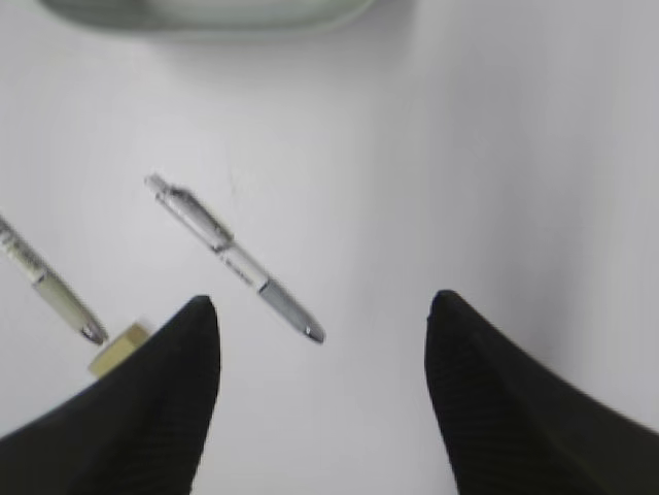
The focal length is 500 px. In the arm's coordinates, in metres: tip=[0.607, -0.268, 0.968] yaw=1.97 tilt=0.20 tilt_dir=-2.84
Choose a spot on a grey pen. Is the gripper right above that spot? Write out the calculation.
Grey pen: at (181, 203)
Going straight down, the gripper lands at: (315, 200)
Offset right in the image ≈ -0.077 m
Offset up in the image ≈ 0.000 m
Image right, in the arm's axes = (cos(yaw), sin(yaw)) = (cos(1.97), sin(1.97)) = (-0.389, 0.921)
Image up, in the arm's axes = (-sin(yaw), cos(yaw)) = (-0.921, -0.389)
Move = offset right × image right + offset up × image up = -0.077 × (-0.389, 0.921) + 0.000 × (-0.921, -0.389) = (0.030, -0.071) m
Goal = tip + move = (0.607, -0.268) + (0.030, -0.071) = (0.637, -0.339) m
Length of the move = √(0.030² + (-0.071)²) = 0.077 m
Lined up (within 0.02 m)? 0.077 ≥ 0.02, so no
